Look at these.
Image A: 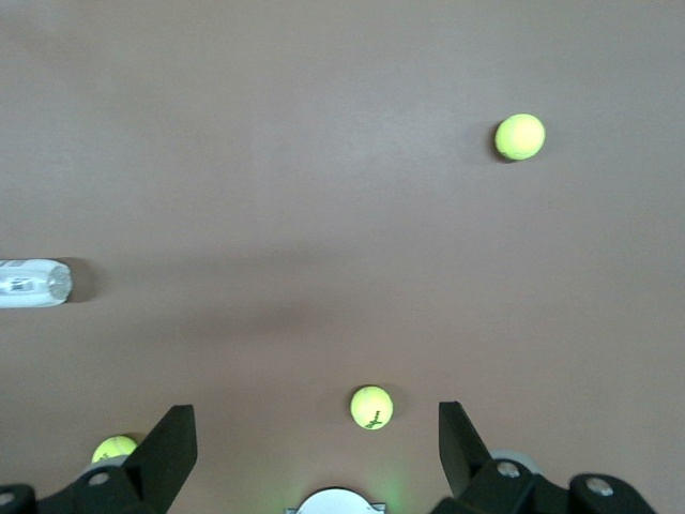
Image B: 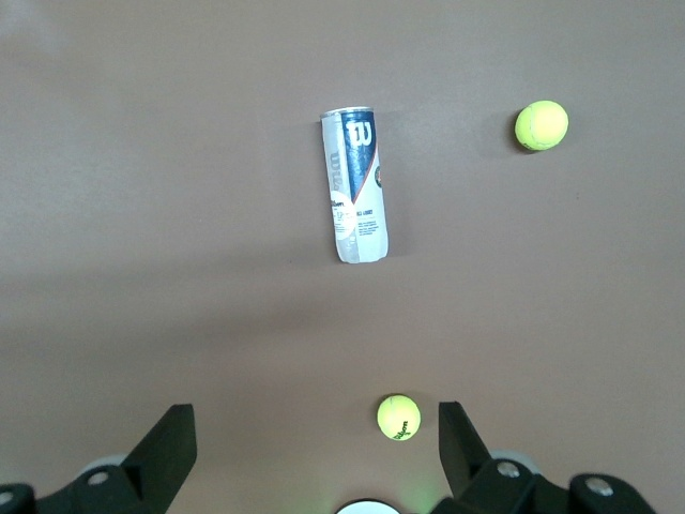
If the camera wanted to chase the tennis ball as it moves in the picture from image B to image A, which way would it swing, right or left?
left
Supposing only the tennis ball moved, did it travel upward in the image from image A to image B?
yes
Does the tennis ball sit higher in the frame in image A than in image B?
no
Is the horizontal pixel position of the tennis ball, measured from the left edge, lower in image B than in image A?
no
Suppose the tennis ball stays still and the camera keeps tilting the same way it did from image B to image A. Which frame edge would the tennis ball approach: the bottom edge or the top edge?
the bottom edge
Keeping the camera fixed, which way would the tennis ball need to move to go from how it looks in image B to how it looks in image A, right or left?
left
